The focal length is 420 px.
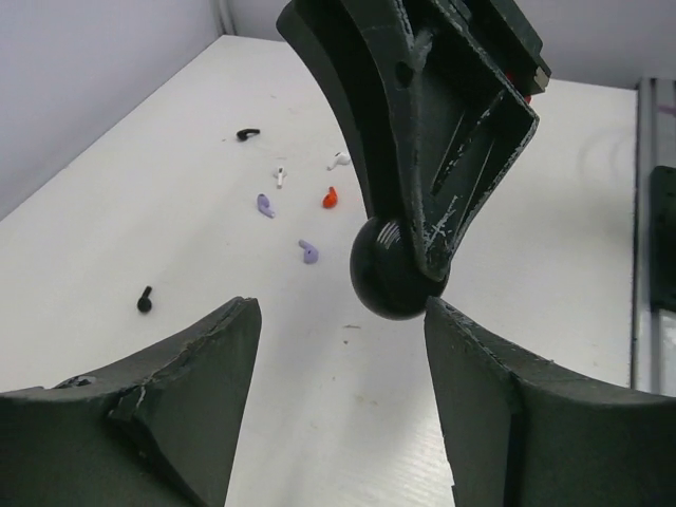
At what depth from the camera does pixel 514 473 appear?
0.070m

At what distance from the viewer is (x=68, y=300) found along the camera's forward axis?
16.97 inches

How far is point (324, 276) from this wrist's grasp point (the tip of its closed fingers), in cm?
27.6

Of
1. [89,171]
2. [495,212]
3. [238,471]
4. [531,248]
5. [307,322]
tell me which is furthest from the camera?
[89,171]

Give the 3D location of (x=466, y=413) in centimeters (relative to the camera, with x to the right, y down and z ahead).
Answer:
(3.0, 3.7, 9.7)

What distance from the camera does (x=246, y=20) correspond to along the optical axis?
779mm

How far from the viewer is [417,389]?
34.8 centimetres

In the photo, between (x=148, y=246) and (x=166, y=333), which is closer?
(x=166, y=333)

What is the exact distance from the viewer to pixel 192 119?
614 mm

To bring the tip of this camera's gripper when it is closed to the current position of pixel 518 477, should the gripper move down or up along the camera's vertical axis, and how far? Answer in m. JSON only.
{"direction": "down", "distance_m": 0.019}

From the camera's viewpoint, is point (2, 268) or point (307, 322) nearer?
point (307, 322)

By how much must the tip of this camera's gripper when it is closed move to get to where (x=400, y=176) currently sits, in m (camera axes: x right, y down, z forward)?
(0.024, -0.050, 0.013)

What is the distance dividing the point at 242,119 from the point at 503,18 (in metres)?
0.509

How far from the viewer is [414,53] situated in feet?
0.455

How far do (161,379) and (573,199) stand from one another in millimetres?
495

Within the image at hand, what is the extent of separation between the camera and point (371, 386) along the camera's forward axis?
1.157 ft

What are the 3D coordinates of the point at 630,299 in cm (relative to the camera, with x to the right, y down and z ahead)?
(27.3, 3.9, 38.3)

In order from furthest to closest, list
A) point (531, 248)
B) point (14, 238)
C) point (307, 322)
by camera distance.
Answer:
point (14, 238)
point (531, 248)
point (307, 322)

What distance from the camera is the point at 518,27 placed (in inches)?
6.13

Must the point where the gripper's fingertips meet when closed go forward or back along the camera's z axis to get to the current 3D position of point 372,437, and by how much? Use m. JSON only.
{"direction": "forward", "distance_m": 0.178}

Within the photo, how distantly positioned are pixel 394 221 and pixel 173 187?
42.9 cm

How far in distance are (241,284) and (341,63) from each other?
0.296 metres

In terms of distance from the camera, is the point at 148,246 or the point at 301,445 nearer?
the point at 301,445

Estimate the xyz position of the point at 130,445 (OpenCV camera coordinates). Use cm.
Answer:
(-3.3, 3.0, 6.5)

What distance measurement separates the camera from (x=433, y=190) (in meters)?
0.163

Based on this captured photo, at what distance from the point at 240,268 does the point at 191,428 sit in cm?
35.6

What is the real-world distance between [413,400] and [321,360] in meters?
0.086
